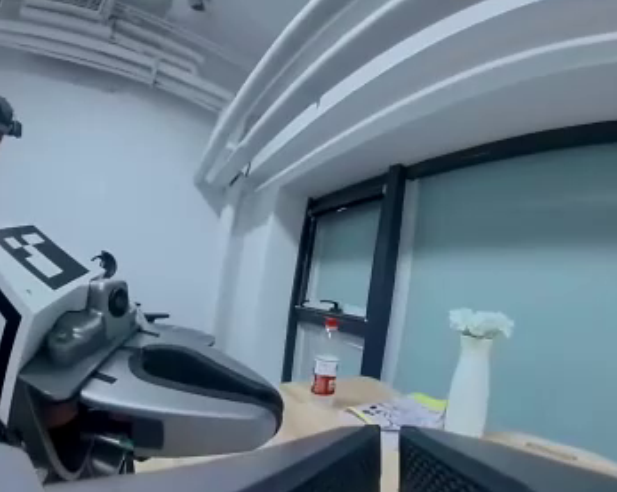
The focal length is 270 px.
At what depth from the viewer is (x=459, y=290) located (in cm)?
98.7

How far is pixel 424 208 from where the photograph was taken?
50.28 inches

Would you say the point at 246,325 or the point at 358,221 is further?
the point at 246,325

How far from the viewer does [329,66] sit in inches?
42.96

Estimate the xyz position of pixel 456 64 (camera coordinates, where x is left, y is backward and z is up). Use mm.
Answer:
(-509, -869, 739)

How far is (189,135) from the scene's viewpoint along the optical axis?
2.623 metres

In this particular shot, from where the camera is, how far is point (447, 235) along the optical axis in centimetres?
111.4

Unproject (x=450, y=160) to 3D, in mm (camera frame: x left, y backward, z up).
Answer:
(-633, -1132, 426)

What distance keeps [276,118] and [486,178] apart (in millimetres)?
1154

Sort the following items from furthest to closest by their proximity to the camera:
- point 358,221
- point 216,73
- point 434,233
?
point 216,73 → point 358,221 → point 434,233

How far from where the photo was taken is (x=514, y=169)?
2.935ft

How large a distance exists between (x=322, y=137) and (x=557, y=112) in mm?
1251

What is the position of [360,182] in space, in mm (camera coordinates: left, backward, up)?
(-311, -1695, 410)

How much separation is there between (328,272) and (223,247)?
1040mm

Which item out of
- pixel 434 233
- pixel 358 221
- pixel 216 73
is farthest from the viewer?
pixel 216 73

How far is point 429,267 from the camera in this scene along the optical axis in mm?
1157

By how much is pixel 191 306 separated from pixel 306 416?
2196mm

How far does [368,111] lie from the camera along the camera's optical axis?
1307 millimetres

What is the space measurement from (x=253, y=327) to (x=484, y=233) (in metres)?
1.557

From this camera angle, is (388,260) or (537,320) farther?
(388,260)

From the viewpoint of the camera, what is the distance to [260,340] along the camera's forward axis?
184.5 centimetres

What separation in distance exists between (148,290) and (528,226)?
272.3cm

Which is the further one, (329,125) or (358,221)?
(358,221)
